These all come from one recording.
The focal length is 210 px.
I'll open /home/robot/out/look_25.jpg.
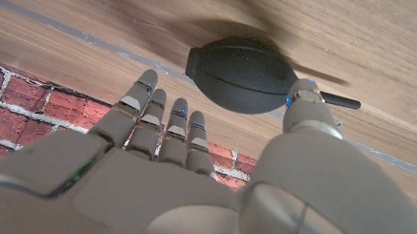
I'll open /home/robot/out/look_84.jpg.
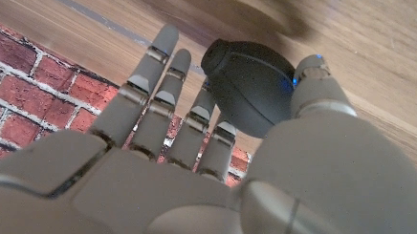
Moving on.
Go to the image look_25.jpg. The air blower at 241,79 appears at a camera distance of 5.7 in.
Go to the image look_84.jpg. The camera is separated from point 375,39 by 5.1 in.
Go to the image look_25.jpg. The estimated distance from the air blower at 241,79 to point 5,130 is 21.3 in.
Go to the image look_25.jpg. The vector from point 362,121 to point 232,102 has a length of 6.6 in.
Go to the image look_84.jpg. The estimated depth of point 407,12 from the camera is 4.4 in.
